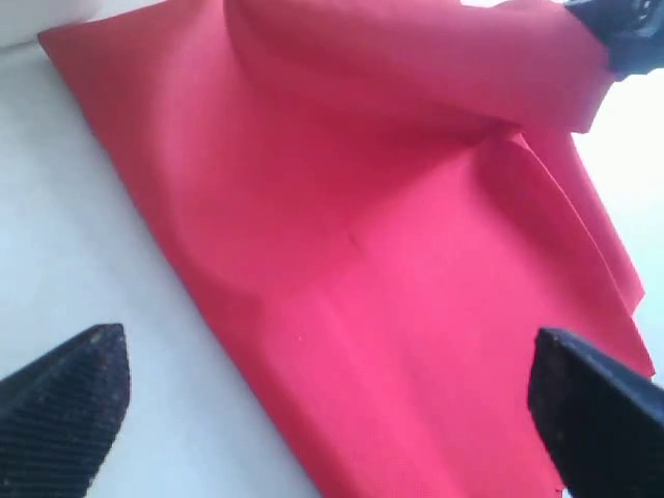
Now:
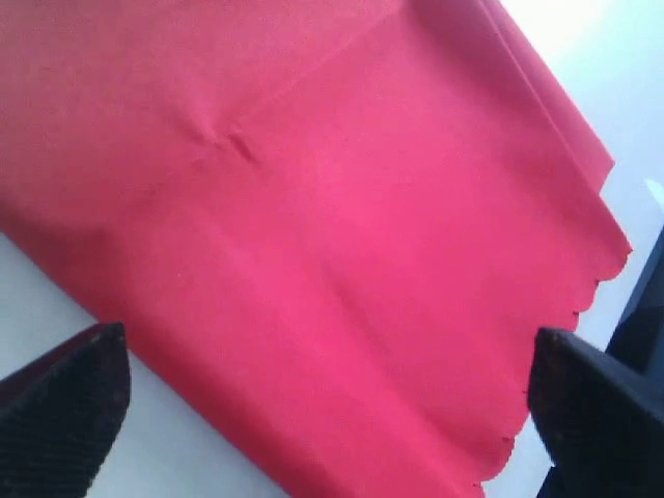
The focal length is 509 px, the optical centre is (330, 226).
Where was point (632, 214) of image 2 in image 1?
[658, 339]
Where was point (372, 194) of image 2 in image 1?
[448, 289]
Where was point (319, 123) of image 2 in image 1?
[413, 225]
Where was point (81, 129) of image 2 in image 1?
[247, 208]
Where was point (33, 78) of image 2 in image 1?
[222, 166]
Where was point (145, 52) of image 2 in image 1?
[298, 155]
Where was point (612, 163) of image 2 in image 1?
[643, 292]
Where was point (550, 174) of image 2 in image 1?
[593, 293]
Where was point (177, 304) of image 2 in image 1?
[295, 358]
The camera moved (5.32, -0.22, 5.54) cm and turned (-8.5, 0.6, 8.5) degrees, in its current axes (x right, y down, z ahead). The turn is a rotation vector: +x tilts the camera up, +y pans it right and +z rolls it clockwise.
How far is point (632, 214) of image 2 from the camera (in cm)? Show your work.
Same point in image 1: (658, 339)
Lens distortion: small
Corrected for the turn = (658, 339) rotated by (8.5, -0.6, -8.5) degrees = (653, 214)
Shift in x = 653 − 632 = 21 px
Pixels from centre = 653 − 330 = 323 px
Depth = (focal length × move right − pixels from centre × move ahead) ÷ shift = (509 × 5.32 − 323 × 5.54) ÷ 21 = (2707.88 − 1789.42) ÷ 21 = 918.46 ÷ 21 = 43.7 cm
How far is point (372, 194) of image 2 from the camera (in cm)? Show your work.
Same point in image 1: (448, 289)
Lens distortion: small
Corrected for the turn = (448, 289) rotated by (8.5, -0.6, -8.5) degrees = (444, 196)
Shift in x = 444 − 372 = 72 px
Pixels from centre = 444 − 330 = 114 px
Depth = (focal length × move right − pixels from centre × move ahead) ÷ shift = (509 × 5.32 − 114 × 5.54) ÷ 72 = (2707.88 − 631.56) ÷ 72 = 2076.32 ÷ 72 = 28.8 cm
